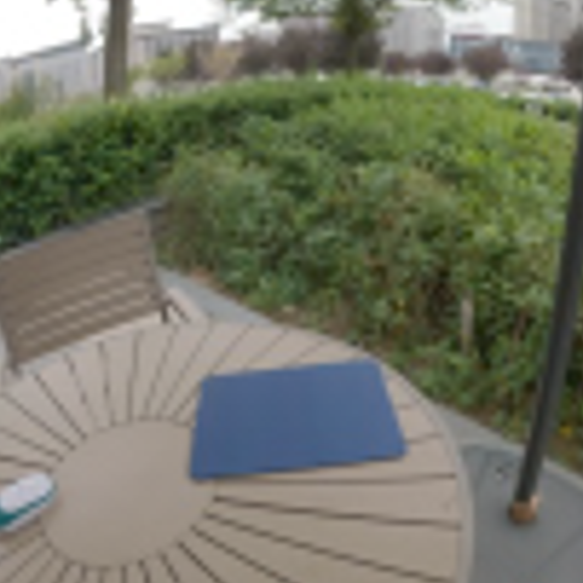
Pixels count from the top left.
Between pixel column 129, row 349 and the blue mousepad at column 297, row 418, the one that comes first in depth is the blue mousepad at column 297, row 418.
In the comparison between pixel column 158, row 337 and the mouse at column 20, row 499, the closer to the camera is the mouse at column 20, row 499.
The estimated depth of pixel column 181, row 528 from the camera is 18.5 inches.
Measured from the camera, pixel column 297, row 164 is 110.1 inches away.
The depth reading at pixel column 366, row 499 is 18.9 inches.
